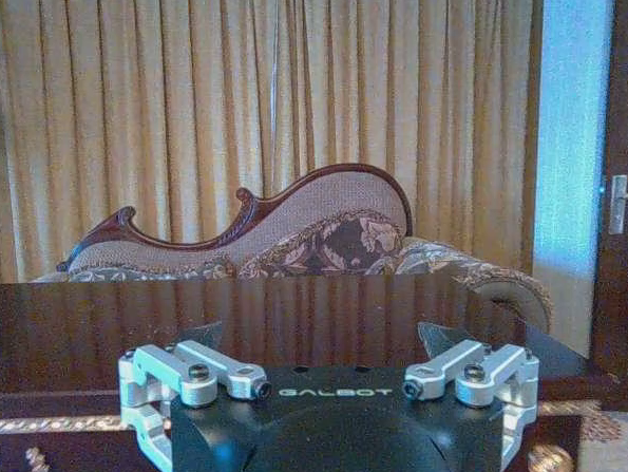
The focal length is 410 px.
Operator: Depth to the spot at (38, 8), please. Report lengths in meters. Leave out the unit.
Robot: 2.28
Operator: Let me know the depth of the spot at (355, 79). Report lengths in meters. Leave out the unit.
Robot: 2.48
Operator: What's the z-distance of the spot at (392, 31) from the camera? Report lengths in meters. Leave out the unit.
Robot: 2.47
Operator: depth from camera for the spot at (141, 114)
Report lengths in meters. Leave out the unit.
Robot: 2.39
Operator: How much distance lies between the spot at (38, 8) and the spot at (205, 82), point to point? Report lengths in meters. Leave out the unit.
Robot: 1.01
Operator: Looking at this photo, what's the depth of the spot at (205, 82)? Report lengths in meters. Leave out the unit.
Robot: 2.40
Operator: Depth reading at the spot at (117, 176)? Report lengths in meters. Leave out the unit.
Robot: 2.43
